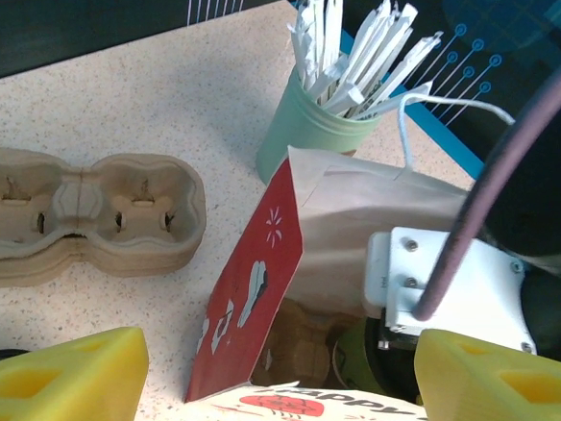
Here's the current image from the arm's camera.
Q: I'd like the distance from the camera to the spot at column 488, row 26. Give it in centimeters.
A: Roughly 56.2 centimeters from the viewpoint.
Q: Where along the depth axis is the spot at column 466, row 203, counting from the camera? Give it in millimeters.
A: About 108 millimeters from the camera.
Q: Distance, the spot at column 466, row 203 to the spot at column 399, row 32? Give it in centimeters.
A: 32.3 centimeters or so.
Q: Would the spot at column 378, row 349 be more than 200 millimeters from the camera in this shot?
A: yes
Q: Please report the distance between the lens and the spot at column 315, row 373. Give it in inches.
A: The spot at column 315, row 373 sits about 13.7 inches away.
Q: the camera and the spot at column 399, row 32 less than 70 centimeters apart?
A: yes
